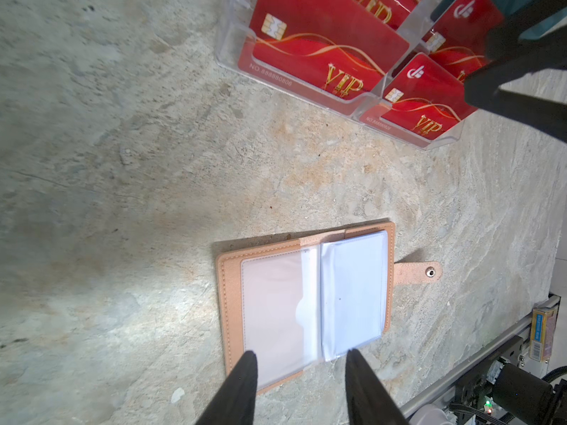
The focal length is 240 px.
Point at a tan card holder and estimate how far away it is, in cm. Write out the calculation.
Position in the image: (306, 291)
Edges: (316, 234), (341, 355)
Size in the image = √((341 - 316)² + (355 - 234)²) = 124 px
Real size ≈ 10.1 cm
Distance = focal length · real size / size in the image = 240 · 10.1 / 124 = 19.5 cm
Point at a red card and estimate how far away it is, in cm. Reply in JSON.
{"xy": [424, 93], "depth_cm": 17.1}
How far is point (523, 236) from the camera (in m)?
0.39
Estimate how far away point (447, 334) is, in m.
0.31
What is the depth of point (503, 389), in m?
0.35
